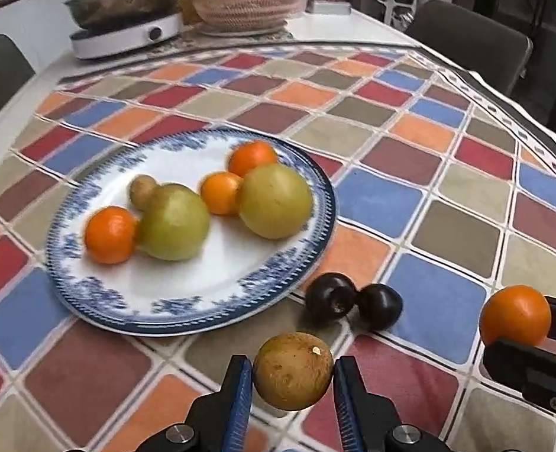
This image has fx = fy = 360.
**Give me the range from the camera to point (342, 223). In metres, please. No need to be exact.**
about 0.26 metres

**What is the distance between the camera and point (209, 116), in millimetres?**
about 393 millimetres

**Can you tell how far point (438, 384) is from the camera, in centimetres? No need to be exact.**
about 17 centimetres

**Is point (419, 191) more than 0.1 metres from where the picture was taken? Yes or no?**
yes

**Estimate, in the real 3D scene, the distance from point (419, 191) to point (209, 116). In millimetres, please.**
about 239 millimetres

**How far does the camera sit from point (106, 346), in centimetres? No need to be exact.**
about 19 centimetres

